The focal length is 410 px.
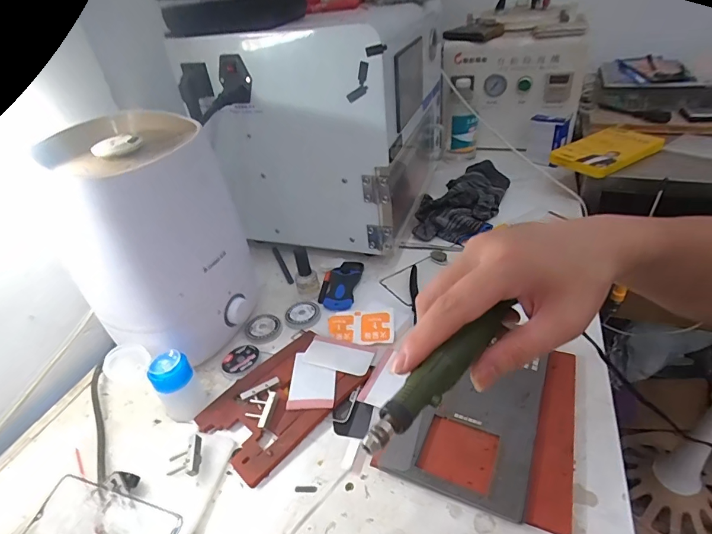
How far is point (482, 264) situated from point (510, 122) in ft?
2.772

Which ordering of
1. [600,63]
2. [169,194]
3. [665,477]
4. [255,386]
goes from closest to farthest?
[169,194] < [255,386] < [600,63] < [665,477]

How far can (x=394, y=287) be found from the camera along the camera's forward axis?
0.595m

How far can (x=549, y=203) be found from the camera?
0.737 metres

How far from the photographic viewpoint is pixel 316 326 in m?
0.536

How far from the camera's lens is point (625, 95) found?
2.682 feet

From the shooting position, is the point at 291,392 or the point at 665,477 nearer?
the point at 291,392

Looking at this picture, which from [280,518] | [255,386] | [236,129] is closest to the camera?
[280,518]

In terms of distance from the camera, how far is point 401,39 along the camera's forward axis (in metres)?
0.653

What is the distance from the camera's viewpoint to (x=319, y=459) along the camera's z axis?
39.9 cm

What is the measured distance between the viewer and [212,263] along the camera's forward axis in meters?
0.464

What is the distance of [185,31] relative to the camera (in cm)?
51.3

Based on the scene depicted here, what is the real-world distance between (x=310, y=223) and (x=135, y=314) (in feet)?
0.931

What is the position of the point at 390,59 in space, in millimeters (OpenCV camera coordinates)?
(39, -236, 467)

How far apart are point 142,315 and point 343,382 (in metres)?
0.228

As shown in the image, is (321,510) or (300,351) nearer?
(321,510)

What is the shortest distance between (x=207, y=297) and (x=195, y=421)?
0.438 ft

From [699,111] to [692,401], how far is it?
740 millimetres

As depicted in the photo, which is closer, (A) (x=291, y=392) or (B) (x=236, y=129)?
(A) (x=291, y=392)

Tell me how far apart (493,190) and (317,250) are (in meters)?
0.338

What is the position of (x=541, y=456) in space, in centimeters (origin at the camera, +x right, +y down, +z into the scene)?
(16.9, 17.2, 37.3)

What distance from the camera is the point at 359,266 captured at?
0.632 metres

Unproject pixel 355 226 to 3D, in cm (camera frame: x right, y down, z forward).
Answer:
(-0.1, -6.0, 60.7)
